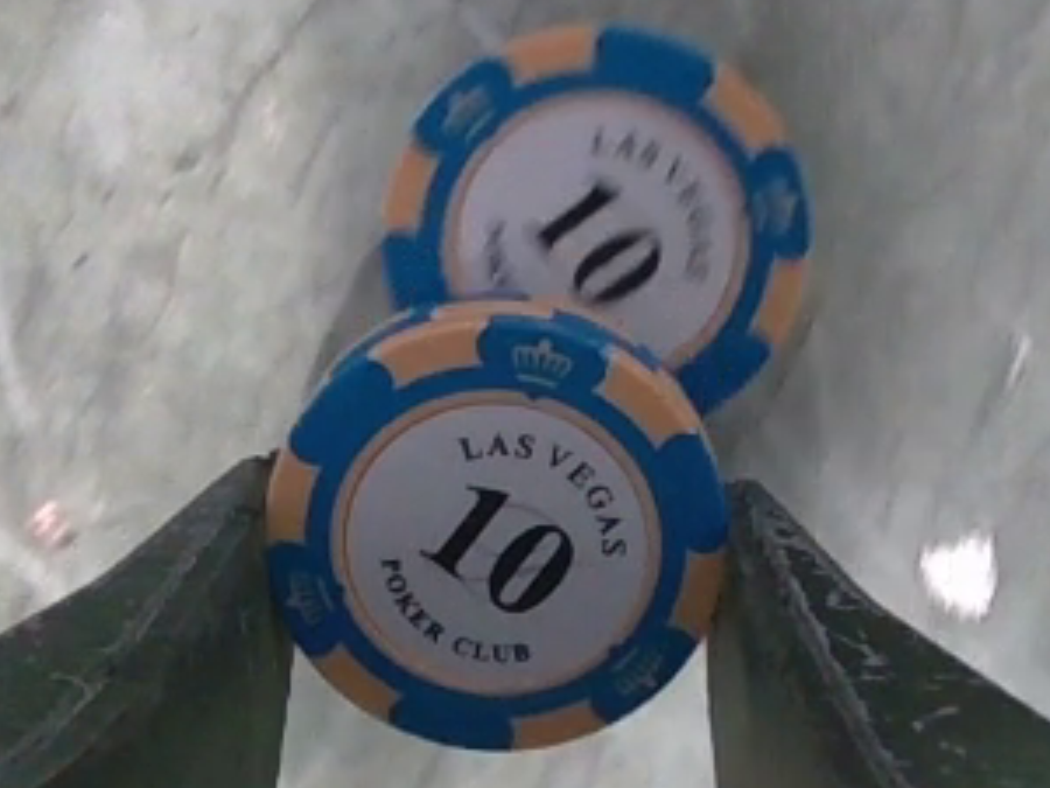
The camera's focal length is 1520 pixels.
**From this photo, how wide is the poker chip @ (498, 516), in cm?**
3.9

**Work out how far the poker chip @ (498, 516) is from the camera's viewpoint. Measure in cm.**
12.7

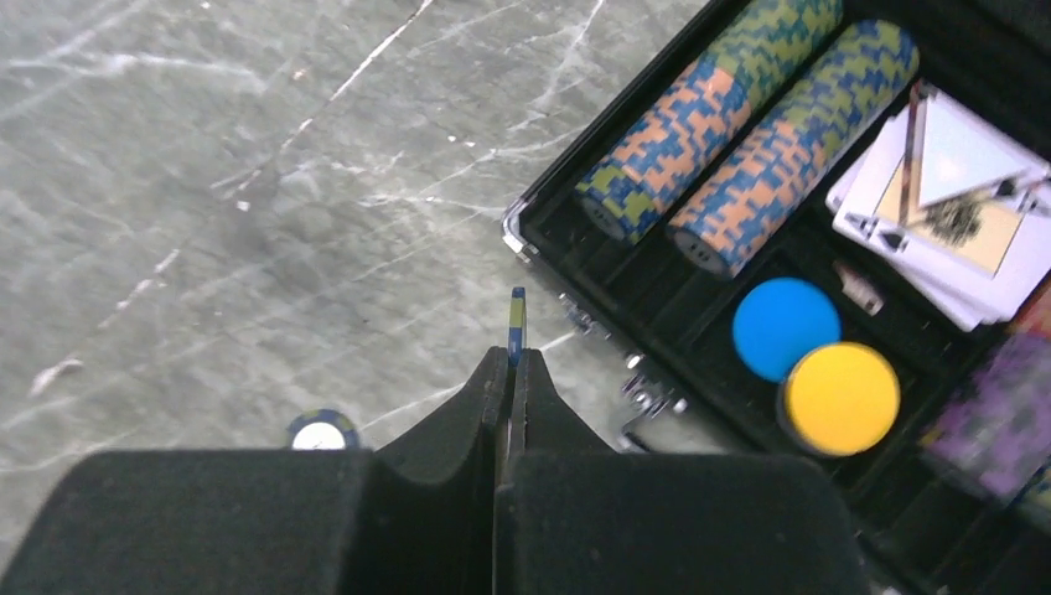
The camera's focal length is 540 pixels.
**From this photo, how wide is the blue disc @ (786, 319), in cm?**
5.1

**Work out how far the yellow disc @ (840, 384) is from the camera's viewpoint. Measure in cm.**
24.4

